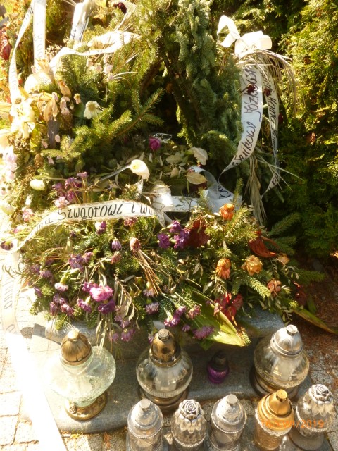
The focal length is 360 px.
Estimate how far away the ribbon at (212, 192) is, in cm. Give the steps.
Edges: (153, 198), (233, 197)
Physical size ≈ 37.6 cm
Size in pixels = √((233 - 153)² + (198 - 197)²) = 80 px
Distance from the camera = focal length × physical size / size in pixels = 360 × 37.6 / 80 = 169.2 cm
